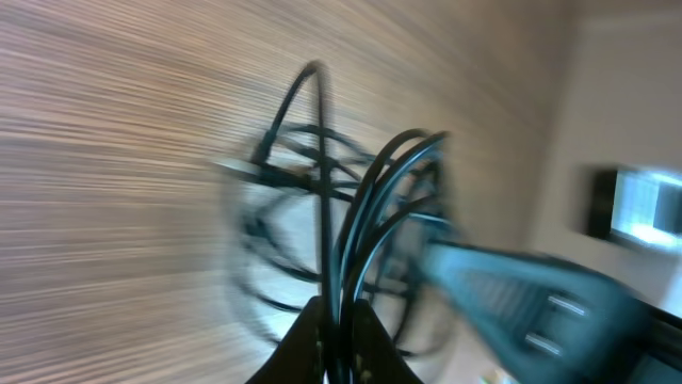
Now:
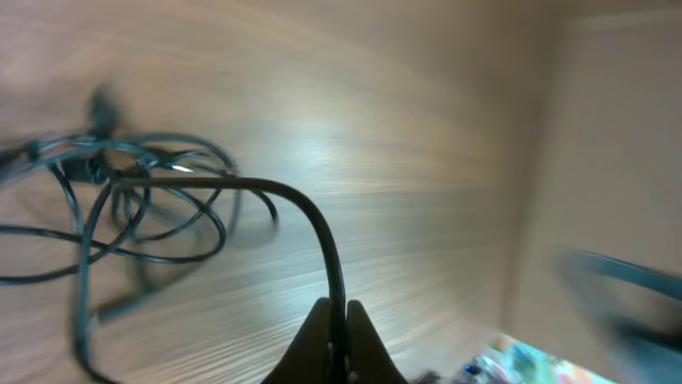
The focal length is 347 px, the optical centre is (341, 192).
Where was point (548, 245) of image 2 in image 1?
hidden
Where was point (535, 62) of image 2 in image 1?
[520, 60]
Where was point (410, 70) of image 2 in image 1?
[367, 35]
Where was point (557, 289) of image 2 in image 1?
hidden
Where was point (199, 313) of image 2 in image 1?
[21, 325]
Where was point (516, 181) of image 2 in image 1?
[501, 192]
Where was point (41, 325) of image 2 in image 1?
out of view
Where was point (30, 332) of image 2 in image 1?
out of view
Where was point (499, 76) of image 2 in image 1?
[479, 67]
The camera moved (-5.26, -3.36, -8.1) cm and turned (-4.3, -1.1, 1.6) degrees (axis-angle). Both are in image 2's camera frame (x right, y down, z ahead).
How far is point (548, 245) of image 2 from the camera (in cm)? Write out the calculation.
In image 1: hidden, so can't triangulate
Depth ≈ 81.0 cm
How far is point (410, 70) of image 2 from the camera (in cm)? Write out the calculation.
In image 1: (367, 35)
Lens distortion: small
With the camera's turn undone = (367, 35) rotated by (4.3, 1.1, -1.6) degrees = (370, 1)
Shift in y = 1 − 70 = -69 px
Pixels from centre = 1 − 192 = -191 px
Depth = (focal length × move down − pixels from centre × move ahead) ÷ shift = (347 × (-3.36) − (-191) × (-8.1)) ÷ (-69) = (-1165.92 − 1547.1) ÷ (-69) = -2713.02 ÷ (-69) = 39.3 cm
